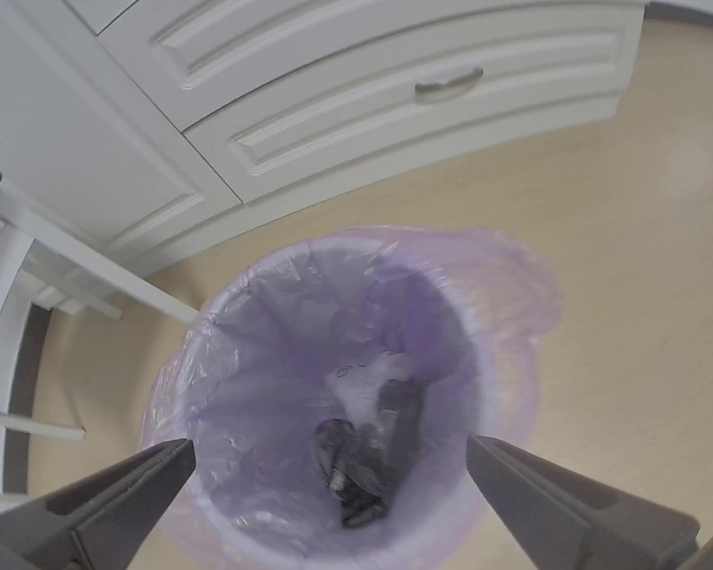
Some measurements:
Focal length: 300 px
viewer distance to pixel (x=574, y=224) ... 0.418m.
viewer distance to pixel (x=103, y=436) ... 0.479m.
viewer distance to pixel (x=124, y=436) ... 0.467m.
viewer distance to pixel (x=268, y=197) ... 0.540m.
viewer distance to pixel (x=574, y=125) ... 0.494m.
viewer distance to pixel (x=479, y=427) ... 0.143m.
